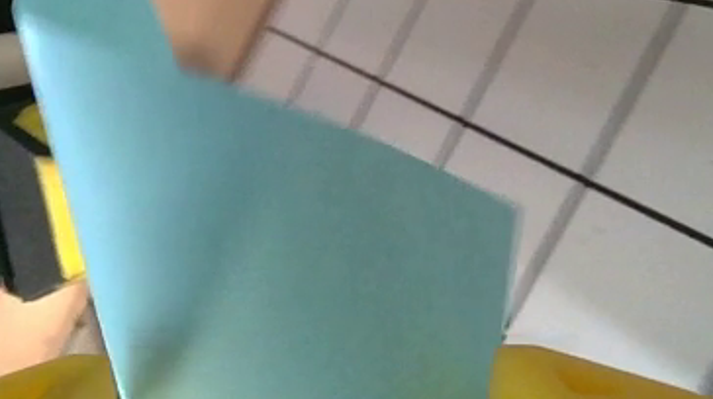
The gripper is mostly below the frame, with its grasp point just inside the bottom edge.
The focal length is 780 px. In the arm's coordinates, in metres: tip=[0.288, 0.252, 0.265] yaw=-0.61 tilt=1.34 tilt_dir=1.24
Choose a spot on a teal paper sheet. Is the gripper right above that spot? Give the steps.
Teal paper sheet: pixel (296, 282)
Where the gripper would land: (310, 394)
Offset right in the image ≈ 0.006 m
Offset up in the image ≈ 0.010 m
Image right, in the arm's axes = (cos(yaw), sin(yaw)) = (cos(-0.61), sin(-0.61)) = (0.820, -0.573)
Image up, in the arm's axes = (-sin(yaw), cos(yaw)) = (0.573, 0.820)
Move = offset right × image right + offset up × image up = 0.006 × (0.820, -0.573) + 0.010 × (0.573, 0.820) = (0.011, 0.005) m
Target = tip + move = (0.288, 0.252) + (0.011, 0.005) = (0.299, 0.257) m
Length of the move = √(0.011² + 0.005²) = 0.012 m
Lined up (within 0.02 m)? 0.012 < 0.02, so yes
